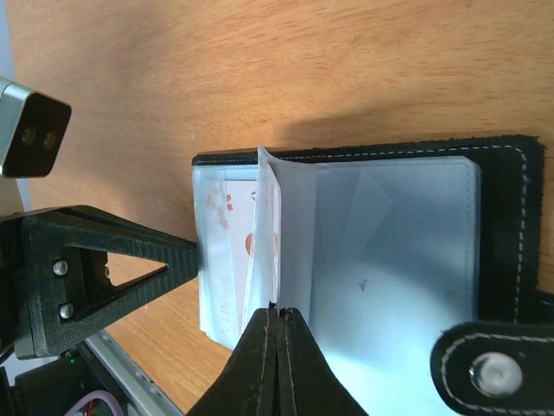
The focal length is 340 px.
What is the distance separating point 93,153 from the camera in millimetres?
305

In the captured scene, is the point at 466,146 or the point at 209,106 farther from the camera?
the point at 209,106

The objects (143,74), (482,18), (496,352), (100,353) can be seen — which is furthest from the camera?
(100,353)

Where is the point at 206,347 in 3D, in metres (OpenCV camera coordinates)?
(-0.043, 0.089, 0.214)

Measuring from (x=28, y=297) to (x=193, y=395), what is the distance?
0.449ft

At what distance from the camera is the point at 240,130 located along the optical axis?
16.5cm

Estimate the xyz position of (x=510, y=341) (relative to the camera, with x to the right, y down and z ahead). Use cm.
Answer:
(4.7, 2.7, 6.7)

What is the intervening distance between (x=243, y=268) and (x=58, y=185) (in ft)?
1.135

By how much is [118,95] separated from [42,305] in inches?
6.48

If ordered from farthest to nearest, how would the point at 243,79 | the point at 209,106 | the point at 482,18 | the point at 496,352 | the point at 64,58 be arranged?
the point at 64,58, the point at 209,106, the point at 243,79, the point at 482,18, the point at 496,352

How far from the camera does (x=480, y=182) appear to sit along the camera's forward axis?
0.294 ft

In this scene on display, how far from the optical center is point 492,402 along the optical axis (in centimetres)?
6.9

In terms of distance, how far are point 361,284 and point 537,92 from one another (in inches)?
2.92

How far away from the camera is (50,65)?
0.359 m

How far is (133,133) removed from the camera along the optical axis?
245mm

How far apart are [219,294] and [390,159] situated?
4.39 inches

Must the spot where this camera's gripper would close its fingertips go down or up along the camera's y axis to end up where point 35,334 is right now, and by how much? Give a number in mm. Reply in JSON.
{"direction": "down", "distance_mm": 24}

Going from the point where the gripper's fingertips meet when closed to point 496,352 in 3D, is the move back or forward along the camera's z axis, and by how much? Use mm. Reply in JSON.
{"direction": "back", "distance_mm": 27}

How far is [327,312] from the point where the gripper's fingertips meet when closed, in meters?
0.039

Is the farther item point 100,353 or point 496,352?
point 100,353

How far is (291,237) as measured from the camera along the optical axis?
4.70 inches

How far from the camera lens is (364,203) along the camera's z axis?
0.372 feet

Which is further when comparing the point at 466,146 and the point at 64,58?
the point at 64,58

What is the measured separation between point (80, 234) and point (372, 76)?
0.466 ft

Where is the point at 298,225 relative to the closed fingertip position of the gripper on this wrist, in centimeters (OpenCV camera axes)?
(0.8, -2.7, 2.6)

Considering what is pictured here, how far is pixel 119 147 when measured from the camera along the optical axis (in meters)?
0.265

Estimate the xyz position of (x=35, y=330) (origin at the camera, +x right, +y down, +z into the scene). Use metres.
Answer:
(-0.108, 0.057, 0.152)
